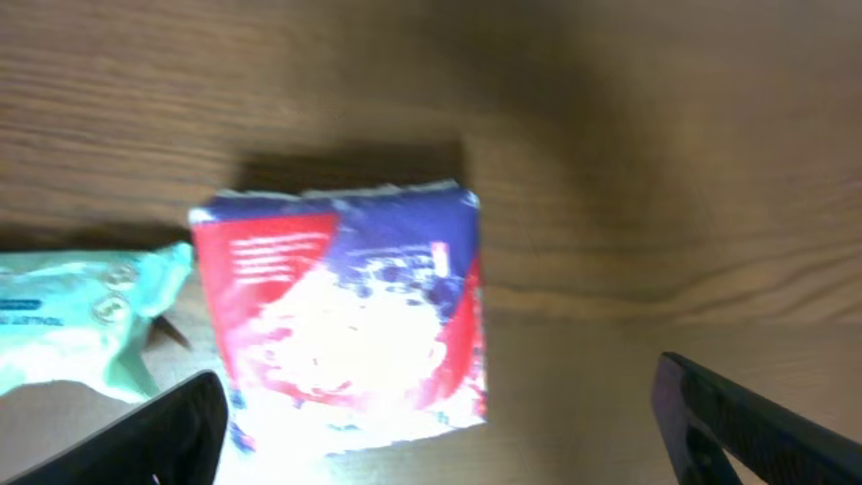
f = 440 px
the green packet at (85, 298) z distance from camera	7 in
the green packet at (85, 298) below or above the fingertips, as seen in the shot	above
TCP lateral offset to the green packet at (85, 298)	6 in left
